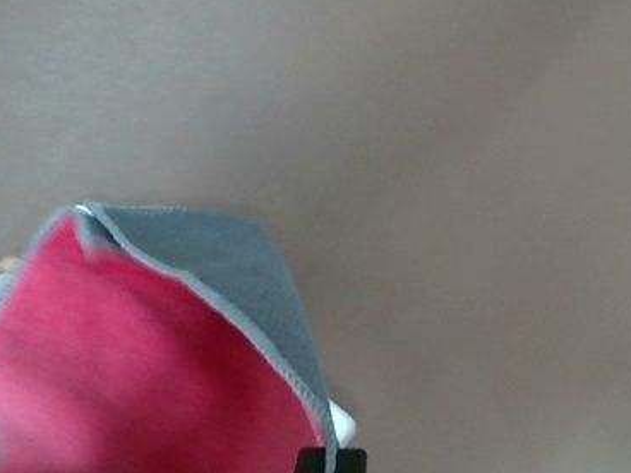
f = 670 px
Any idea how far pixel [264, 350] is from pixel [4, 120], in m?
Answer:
0.286
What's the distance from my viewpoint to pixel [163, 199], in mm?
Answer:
438
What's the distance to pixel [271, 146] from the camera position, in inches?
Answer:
17.7
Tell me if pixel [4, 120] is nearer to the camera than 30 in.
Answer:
Yes
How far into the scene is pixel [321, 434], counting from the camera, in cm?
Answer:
16.6
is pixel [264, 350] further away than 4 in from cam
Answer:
Yes
